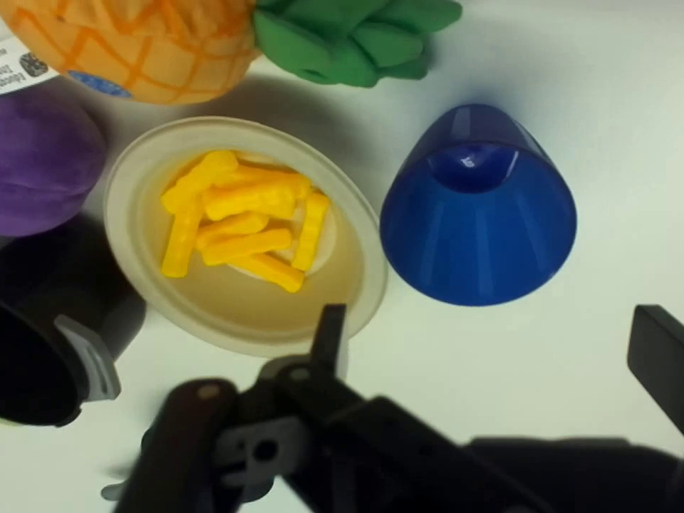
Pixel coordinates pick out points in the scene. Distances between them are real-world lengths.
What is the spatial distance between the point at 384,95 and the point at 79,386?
0.230 meters

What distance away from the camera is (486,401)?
382 millimetres

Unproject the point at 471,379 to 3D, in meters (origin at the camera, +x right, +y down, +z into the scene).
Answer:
(0.093, 0.089, 0.370)

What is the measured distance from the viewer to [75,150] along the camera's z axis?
0.898 feet

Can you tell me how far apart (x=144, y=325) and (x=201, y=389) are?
30.8 centimetres

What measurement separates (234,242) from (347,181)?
91 millimetres

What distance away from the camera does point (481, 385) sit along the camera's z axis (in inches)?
14.65

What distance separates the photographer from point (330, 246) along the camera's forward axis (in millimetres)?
317

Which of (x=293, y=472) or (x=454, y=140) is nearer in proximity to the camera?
(x=293, y=472)

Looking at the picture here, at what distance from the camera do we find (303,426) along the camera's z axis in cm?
10.4

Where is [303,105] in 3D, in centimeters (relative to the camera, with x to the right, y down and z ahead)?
(-1.9, -7.7, 27.0)

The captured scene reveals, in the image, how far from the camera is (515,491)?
7.2 centimetres

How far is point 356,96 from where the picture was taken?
0.855 ft

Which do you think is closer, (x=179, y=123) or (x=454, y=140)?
(x=454, y=140)

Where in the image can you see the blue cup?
(481, 234)

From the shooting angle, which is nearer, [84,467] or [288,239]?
[288,239]

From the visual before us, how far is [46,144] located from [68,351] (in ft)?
0.357

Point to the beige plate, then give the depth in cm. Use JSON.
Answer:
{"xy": [245, 331], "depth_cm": 32.7}

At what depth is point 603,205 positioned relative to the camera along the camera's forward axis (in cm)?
27.1
